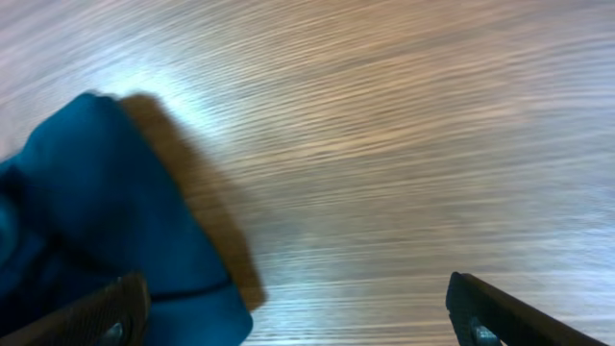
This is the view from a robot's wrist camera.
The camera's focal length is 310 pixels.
<question>L/R offset to the blue fabric near x=99, y=224 from the tips (mm)? A rough figure will do.</question>
<answer>Probably 139 mm left.</answer>
<question>how much further forward from the jaw tips to the blue fabric near x=99, y=224
[mm] A rough figure will do.</question>
<answer>103 mm forward.</answer>
